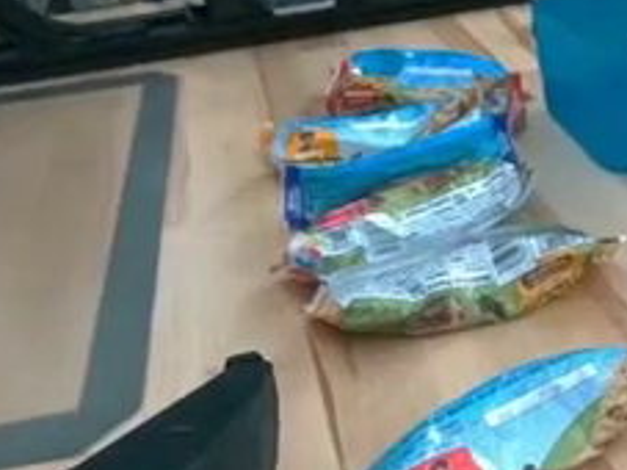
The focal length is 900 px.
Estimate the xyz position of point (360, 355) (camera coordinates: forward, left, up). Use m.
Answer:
(0.359, -0.020, -0.048)

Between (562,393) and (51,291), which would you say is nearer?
(562,393)

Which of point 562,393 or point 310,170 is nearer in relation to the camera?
point 562,393

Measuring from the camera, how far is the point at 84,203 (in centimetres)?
52.0

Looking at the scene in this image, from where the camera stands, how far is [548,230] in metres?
0.374

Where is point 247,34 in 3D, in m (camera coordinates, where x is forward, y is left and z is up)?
(0.724, 0.049, 0.157)

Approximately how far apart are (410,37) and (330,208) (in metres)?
0.301

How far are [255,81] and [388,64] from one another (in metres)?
0.116

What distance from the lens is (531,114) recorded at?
54.4 centimetres

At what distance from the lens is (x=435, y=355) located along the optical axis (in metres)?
0.351

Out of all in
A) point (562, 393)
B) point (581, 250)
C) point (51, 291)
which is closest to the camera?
point (562, 393)

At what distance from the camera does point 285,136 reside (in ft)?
1.625

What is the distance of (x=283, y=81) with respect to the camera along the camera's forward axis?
65.2cm

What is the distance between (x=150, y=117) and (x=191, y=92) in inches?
1.84

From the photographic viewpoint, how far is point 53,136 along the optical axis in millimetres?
619

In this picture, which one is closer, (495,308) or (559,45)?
(495,308)

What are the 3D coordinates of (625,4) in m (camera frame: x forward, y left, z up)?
(0.527, -0.189, 0.140)

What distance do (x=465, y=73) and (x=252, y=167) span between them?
145 millimetres

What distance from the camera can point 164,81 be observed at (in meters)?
0.686

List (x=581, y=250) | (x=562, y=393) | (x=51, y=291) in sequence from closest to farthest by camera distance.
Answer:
1. (x=562, y=393)
2. (x=581, y=250)
3. (x=51, y=291)

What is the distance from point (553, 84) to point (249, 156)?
7.25 inches

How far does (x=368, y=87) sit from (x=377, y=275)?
0.216 meters

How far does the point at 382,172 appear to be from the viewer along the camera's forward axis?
0.445 m
